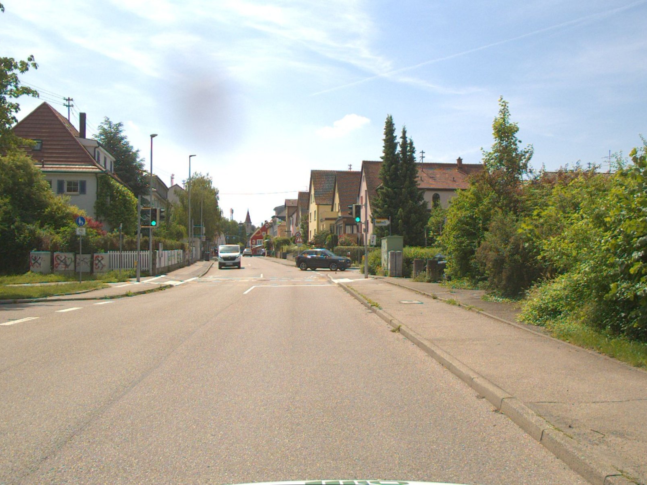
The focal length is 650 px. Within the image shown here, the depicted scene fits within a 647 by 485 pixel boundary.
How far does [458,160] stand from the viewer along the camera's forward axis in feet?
248

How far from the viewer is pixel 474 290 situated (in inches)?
757

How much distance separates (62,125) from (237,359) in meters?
48.7

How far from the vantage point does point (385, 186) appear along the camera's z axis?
5912 cm

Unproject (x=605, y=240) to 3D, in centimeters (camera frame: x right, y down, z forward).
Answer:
(404, -3, 936)

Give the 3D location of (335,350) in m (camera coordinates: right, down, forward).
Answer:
(0.17, 1.52, 9.60)

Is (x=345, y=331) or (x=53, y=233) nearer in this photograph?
(x=345, y=331)

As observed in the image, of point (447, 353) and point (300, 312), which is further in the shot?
point (300, 312)

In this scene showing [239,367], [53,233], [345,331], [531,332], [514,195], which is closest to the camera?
[239,367]

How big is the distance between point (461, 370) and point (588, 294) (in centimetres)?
338

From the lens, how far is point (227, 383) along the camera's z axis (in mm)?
7376

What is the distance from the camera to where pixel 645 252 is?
851cm

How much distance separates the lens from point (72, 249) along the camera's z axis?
37966mm

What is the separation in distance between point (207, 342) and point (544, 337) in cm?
526

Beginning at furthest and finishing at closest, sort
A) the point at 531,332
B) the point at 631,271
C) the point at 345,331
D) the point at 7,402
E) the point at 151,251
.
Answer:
the point at 151,251 > the point at 345,331 > the point at 531,332 > the point at 631,271 > the point at 7,402

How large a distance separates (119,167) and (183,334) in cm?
5960

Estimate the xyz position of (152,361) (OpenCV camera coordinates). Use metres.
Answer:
(-2.30, 1.53, 8.81)

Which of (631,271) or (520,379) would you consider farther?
(631,271)

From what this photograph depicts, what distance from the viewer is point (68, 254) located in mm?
37781

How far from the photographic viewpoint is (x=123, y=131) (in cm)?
6720

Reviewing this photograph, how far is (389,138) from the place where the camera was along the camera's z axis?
2339 inches

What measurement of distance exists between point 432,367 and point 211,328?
5393 mm

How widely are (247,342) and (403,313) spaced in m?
4.56
